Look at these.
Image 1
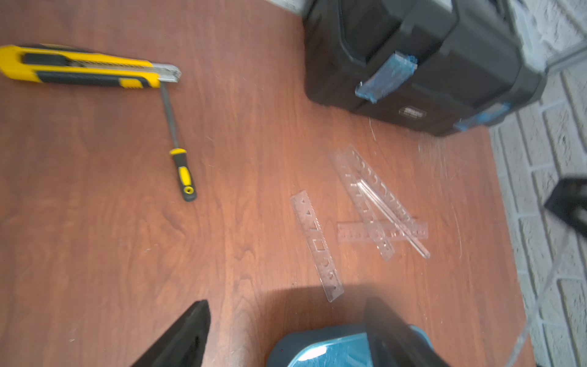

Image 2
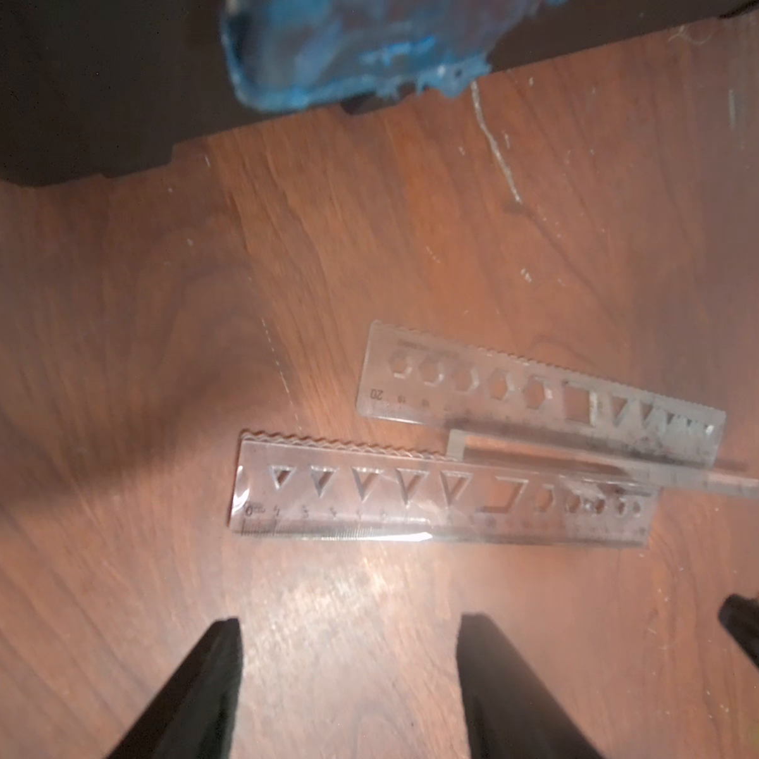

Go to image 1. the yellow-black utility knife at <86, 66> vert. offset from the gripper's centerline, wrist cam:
Up 97 millimeters
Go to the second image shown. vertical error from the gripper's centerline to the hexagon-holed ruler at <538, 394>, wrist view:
Up 4 millimeters
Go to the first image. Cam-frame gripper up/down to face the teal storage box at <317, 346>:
Down
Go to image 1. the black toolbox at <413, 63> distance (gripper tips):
321 millimeters
